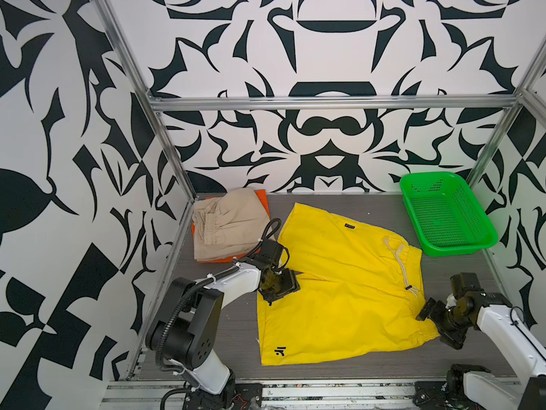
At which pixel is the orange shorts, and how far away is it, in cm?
(262, 193), 124.2 cm
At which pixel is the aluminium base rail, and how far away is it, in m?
(118, 401), 0.766 m
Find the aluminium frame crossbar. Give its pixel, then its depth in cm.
(266, 102), 97.1 cm
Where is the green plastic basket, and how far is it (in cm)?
(446, 216), 116.2 cm
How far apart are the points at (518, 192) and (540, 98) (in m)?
0.292
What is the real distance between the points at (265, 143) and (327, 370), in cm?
80.6
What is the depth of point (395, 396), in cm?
76.7
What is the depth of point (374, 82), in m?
0.926
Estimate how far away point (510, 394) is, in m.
0.541
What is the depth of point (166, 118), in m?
1.019
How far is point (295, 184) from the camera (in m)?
1.255
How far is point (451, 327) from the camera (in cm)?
73.0
